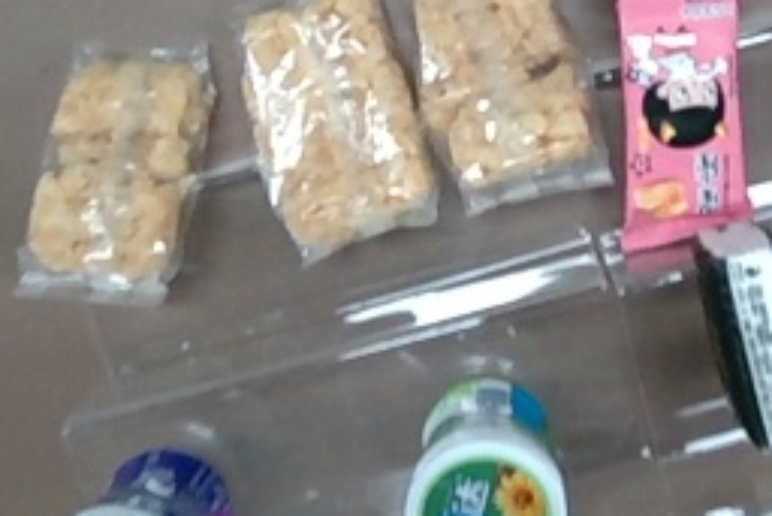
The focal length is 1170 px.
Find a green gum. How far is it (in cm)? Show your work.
Pixel: (487, 487)
Opposite edges: (408, 487), (565, 487)
Span in pixels = 565 − 408 = 157 px
True span ≈ 5.4 cm
Distance = focal length × true span ÷ span in pixels = 1170 × 5.4 ÷ 157 = 40.2 cm
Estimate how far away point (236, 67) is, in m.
0.534
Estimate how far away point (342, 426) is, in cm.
56.0
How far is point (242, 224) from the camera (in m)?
0.547
